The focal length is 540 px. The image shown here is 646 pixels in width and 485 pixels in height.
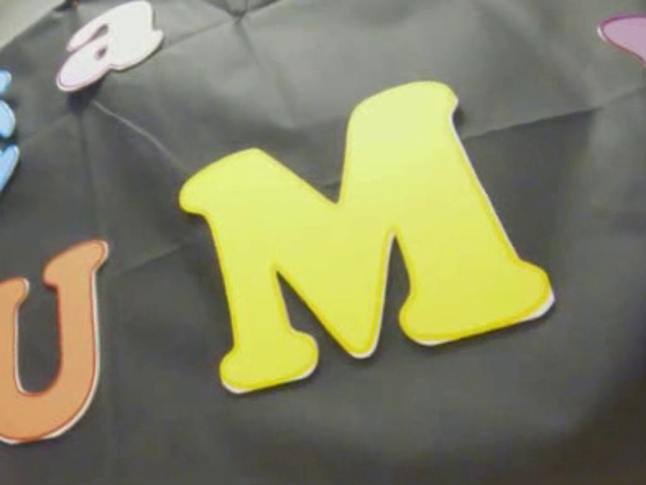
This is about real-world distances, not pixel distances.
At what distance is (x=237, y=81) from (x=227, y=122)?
82 millimetres

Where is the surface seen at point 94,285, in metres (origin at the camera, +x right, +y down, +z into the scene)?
(-0.315, 0.062, 0.690)

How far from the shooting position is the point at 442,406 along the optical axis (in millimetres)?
468

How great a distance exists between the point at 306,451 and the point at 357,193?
1.012ft

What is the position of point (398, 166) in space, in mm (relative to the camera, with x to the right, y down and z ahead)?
(86, -95, 575)

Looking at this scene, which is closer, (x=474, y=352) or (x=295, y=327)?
(x=474, y=352)

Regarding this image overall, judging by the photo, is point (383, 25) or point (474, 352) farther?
point (383, 25)

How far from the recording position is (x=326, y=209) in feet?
1.932

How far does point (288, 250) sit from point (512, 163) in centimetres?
27.2

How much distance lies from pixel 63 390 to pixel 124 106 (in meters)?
0.518

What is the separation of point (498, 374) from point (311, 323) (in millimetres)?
202

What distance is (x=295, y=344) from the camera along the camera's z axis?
544 mm

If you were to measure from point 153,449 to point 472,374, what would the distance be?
14.78 inches

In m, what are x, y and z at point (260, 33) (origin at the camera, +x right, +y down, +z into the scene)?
(-0.060, -0.359, 0.747)

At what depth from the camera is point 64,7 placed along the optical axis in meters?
1.022

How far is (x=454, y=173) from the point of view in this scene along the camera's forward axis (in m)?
0.548

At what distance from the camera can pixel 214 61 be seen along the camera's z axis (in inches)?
29.93

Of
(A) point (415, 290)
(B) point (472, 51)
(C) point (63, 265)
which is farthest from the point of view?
(C) point (63, 265)

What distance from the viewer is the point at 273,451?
504 millimetres

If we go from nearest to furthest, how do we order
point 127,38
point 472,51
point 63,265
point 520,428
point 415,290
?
point 520,428 → point 415,290 → point 472,51 → point 63,265 → point 127,38

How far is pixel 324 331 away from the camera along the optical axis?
539mm

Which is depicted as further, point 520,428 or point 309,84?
point 309,84

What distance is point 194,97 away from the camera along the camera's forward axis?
74.3 centimetres
